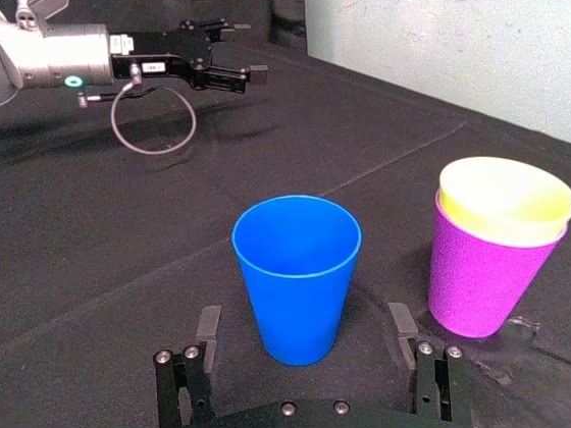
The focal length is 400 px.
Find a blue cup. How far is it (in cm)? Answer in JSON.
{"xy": [297, 244], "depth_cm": 24.1}
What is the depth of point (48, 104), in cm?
57.8
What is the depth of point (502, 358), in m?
0.228
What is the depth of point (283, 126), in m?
0.495
